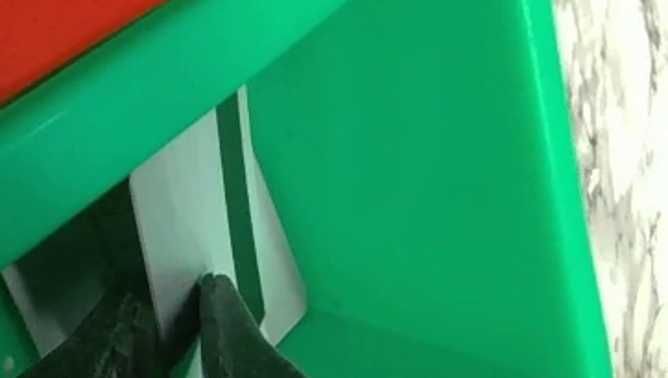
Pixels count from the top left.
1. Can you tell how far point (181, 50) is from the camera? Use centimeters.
Around 7.7 cm.
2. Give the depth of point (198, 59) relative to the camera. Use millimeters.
Around 78 mm.
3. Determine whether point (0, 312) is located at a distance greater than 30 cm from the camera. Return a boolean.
False
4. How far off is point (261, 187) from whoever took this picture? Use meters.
Around 0.190 m.
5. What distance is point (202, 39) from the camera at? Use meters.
Around 0.078 m.
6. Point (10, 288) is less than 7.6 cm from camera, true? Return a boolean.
False
